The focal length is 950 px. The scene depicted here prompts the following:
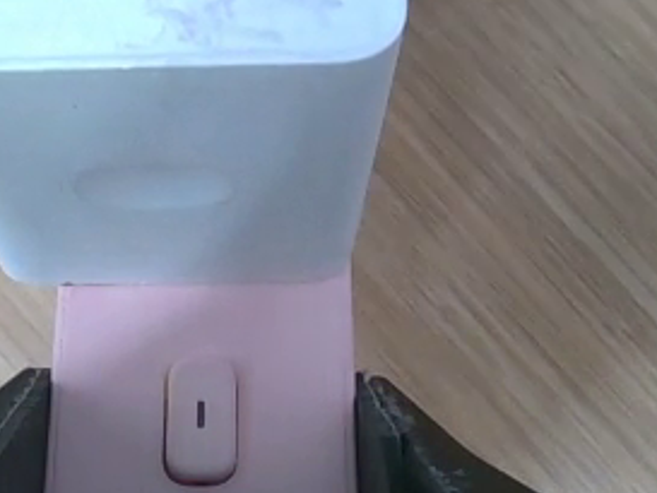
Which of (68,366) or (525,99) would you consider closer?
(68,366)

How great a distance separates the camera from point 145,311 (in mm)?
132

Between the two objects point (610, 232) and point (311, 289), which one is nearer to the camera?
point (311, 289)

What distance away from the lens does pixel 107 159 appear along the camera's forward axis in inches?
3.96

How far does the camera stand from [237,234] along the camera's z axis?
119 millimetres

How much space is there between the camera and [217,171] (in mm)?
104

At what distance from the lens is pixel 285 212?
0.376 ft

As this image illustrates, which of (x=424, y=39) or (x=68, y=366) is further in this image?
(x=424, y=39)

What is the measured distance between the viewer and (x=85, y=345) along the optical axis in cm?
13.1

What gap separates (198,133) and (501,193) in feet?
0.442

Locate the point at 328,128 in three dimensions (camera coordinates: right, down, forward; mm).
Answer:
(0, -12, 99)

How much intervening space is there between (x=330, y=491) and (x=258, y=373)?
0.019 meters

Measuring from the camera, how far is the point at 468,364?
225mm

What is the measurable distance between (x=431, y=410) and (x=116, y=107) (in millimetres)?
150

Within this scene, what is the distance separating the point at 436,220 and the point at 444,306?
0.066 feet

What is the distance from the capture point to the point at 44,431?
125 mm

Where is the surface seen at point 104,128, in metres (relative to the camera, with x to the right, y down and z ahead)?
(-0.023, -0.012, 0.096)

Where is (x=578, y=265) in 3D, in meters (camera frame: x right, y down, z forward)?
(0.056, 0.005, 0.221)

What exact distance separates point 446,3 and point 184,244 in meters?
0.122

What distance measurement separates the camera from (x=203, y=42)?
89mm

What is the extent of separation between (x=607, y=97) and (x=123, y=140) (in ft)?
0.485
